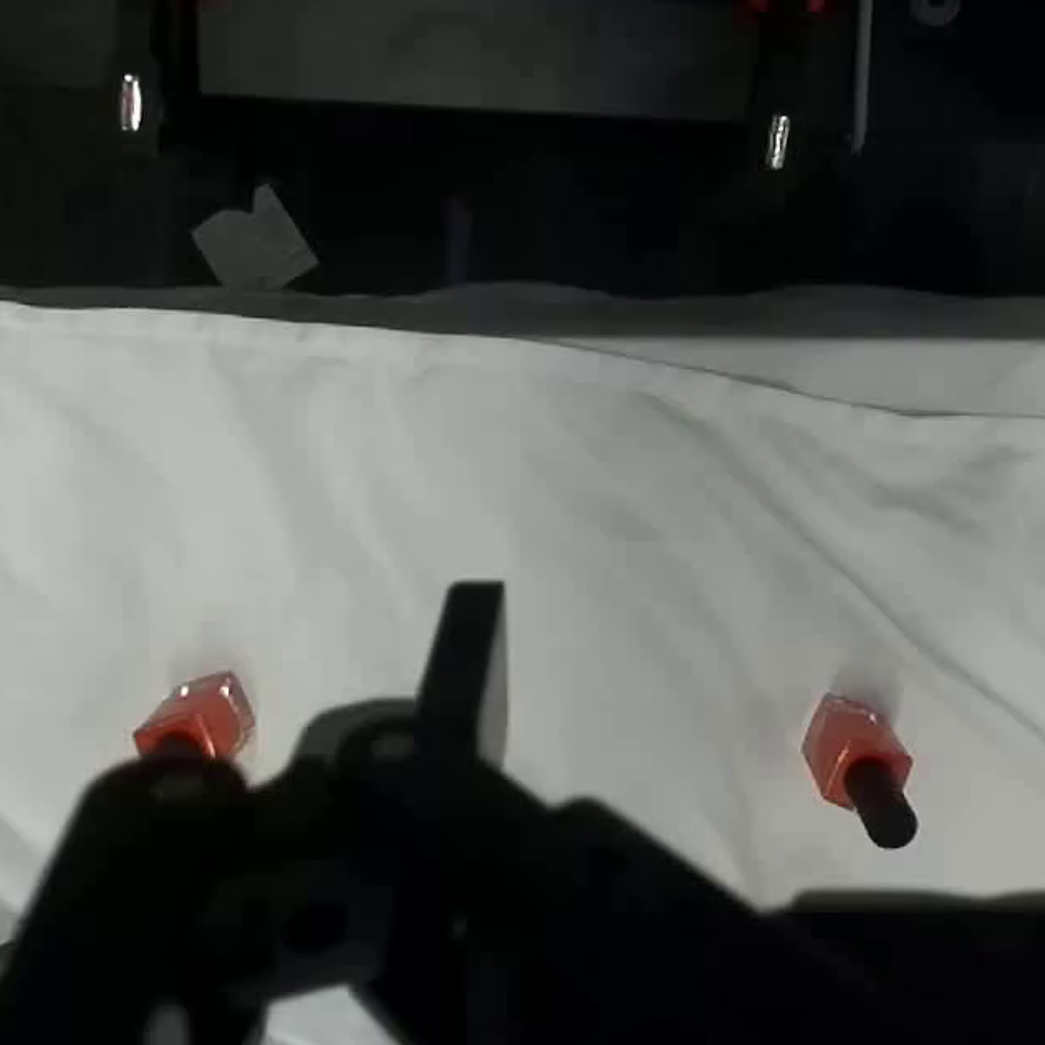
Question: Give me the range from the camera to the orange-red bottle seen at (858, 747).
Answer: 18 inches.

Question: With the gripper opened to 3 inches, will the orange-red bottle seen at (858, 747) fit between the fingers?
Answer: Yes.

